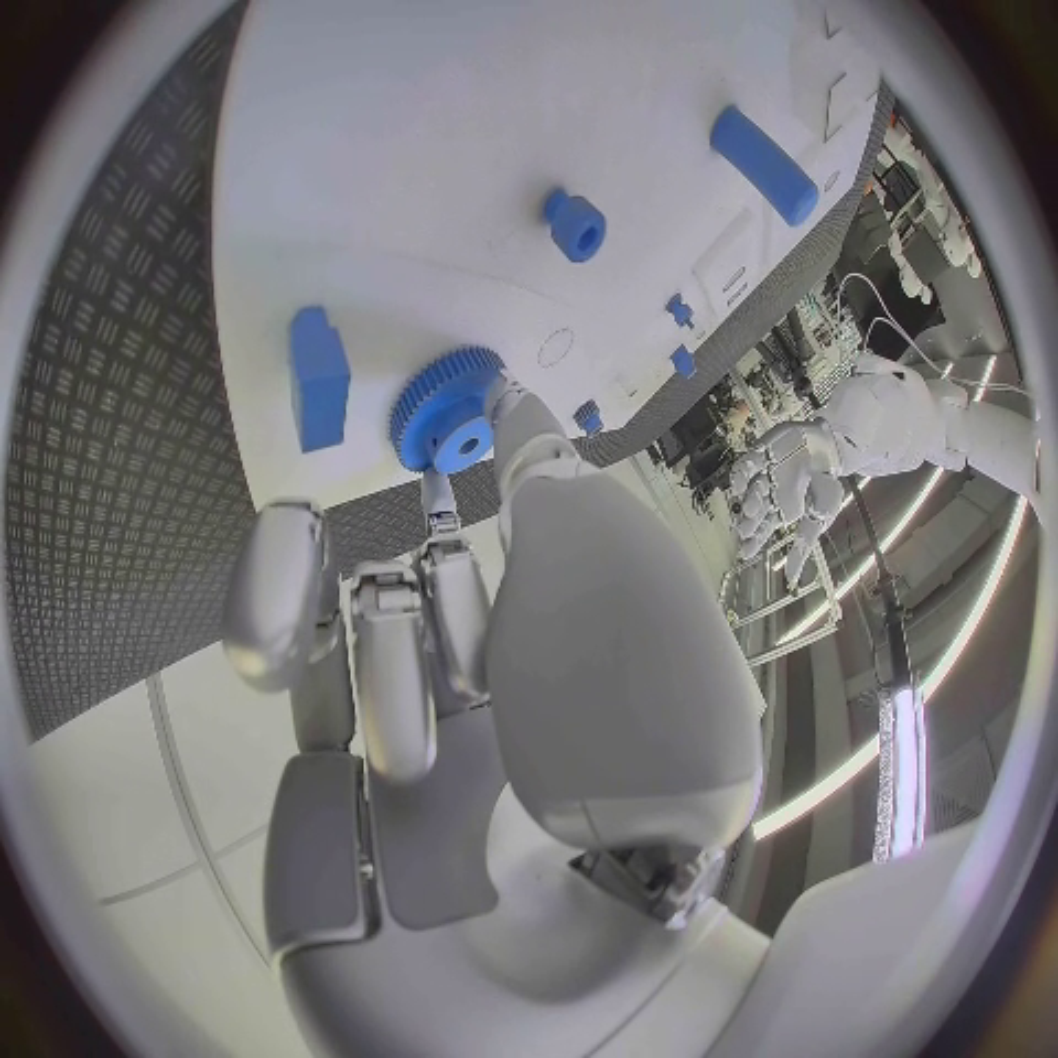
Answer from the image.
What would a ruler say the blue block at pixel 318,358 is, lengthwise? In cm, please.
3.1 centimetres

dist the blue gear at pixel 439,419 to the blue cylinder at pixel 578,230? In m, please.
0.081 metres

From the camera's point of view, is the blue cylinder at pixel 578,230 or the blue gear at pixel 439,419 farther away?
the blue gear

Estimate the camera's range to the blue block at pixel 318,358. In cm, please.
5.7 centimetres

